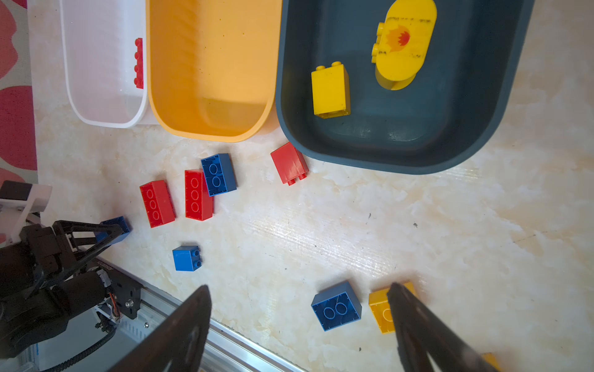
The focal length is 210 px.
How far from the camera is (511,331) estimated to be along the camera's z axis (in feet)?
0.65

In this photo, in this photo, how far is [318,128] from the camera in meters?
0.23

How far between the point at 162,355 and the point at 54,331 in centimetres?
47.0

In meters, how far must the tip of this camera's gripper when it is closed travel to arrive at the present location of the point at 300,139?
0.12

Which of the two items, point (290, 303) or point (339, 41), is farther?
point (290, 303)

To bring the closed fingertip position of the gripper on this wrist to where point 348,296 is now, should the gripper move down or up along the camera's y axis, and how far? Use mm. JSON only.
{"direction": "down", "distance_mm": 70}

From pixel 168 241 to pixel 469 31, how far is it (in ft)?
1.51

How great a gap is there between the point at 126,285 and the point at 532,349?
58.0cm

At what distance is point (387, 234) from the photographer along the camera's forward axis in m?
0.23

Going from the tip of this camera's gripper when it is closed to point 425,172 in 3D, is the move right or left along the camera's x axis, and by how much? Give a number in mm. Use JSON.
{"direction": "right", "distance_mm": 92}

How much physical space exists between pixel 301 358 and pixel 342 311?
0.11 meters

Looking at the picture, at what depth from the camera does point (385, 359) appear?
244 millimetres

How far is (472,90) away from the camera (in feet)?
0.55

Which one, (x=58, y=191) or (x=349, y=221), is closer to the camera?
(x=349, y=221)

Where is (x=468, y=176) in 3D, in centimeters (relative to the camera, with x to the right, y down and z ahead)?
(15.9, -0.1, 19.7)

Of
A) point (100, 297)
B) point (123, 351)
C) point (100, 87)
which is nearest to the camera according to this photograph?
point (100, 87)

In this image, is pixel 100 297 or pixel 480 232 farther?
pixel 100 297

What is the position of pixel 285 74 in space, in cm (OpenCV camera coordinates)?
(-1.3, -8.6, 18.4)

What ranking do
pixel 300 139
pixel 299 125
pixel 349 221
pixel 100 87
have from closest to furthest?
pixel 300 139 < pixel 299 125 < pixel 349 221 < pixel 100 87

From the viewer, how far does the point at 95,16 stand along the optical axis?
11.98 inches

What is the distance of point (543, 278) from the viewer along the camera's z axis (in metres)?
0.19

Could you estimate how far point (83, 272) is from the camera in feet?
1.40

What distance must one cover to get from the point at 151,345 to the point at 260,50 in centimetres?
26.9

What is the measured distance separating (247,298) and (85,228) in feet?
0.89

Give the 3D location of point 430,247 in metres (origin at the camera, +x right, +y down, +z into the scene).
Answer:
(0.134, 0.066, 0.215)

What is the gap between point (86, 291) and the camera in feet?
1.24

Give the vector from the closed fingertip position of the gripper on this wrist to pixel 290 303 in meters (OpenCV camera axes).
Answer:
(-0.012, 0.108, 0.186)
